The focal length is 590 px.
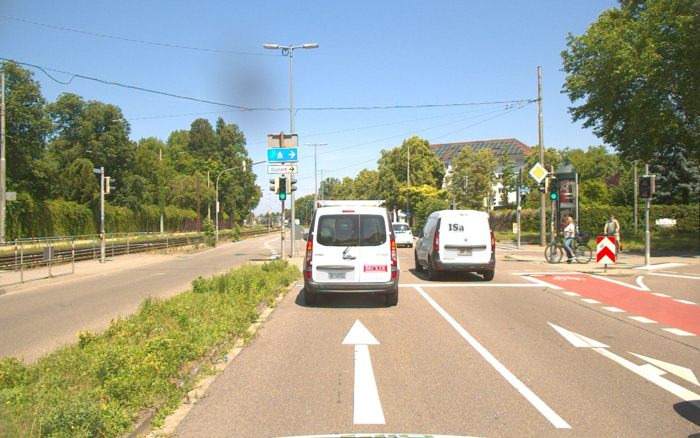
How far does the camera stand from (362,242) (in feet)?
33.3

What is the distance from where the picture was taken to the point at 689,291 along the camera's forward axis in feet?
44.1

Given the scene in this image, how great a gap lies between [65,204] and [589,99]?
4003cm

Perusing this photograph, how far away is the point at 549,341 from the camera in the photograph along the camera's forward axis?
7883 millimetres

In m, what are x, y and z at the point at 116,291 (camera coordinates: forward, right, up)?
(13.63, -5.55, -1.67)

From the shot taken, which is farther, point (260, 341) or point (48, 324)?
point (48, 324)

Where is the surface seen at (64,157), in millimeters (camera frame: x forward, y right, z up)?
(60183, -29756, 5653)

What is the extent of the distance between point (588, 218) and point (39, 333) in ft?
170

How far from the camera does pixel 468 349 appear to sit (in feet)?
23.7

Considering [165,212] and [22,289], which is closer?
[22,289]

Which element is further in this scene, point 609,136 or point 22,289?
point 609,136

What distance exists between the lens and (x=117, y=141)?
212 feet

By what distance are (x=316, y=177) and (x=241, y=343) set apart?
5012 cm

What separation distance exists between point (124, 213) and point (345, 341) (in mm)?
57940

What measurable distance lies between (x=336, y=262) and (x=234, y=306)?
6.56ft

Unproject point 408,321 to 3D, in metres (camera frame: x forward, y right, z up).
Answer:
(9.32, 0.84, -1.59)

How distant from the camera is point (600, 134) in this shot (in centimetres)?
4315

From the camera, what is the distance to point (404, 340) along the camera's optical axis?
7.67 m

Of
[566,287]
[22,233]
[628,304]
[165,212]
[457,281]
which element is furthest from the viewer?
[165,212]

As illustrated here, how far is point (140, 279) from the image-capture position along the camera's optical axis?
1673 centimetres

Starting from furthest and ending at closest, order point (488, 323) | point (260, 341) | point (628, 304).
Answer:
point (628, 304) > point (488, 323) > point (260, 341)

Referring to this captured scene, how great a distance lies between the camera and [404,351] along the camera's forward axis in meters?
7.09

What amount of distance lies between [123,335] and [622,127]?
41.7 meters
